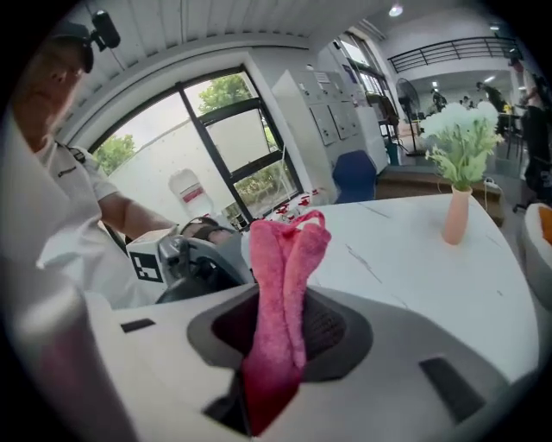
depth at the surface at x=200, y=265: 7 inches
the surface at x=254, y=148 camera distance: 68 inches
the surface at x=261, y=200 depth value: 77 inches
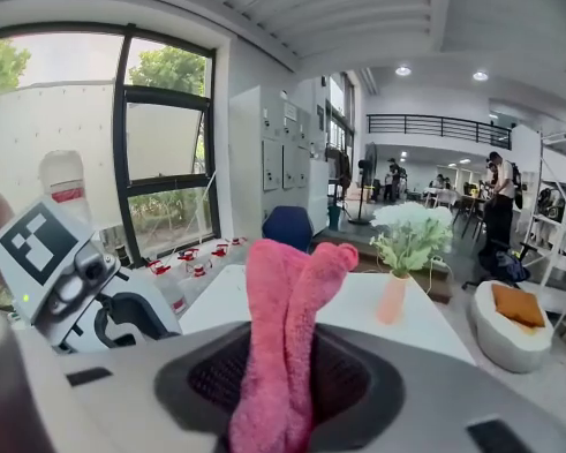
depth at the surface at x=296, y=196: 77 inches
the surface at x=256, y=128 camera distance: 53 inches
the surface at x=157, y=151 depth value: 55 inches
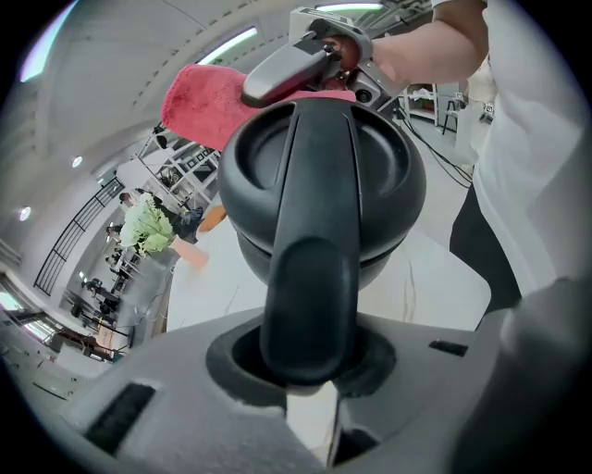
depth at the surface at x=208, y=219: 74 inches
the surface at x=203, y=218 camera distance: 78 inches
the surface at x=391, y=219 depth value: 2 inches
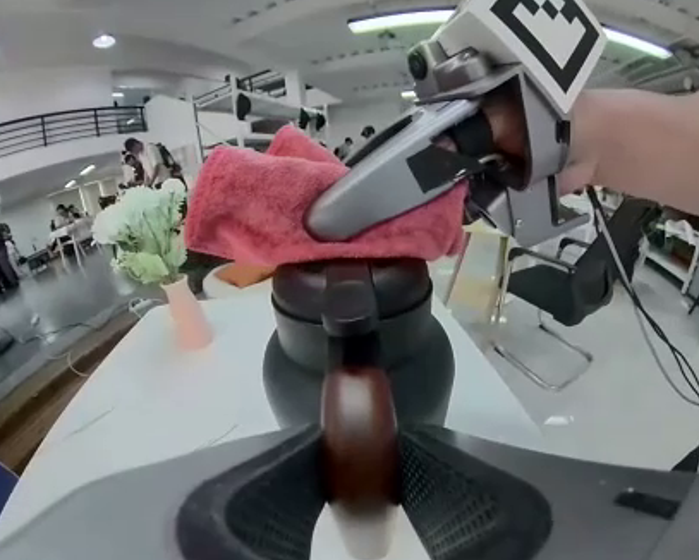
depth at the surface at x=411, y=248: 6 inches
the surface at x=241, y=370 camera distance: 15 inches
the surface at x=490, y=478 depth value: 2 inches
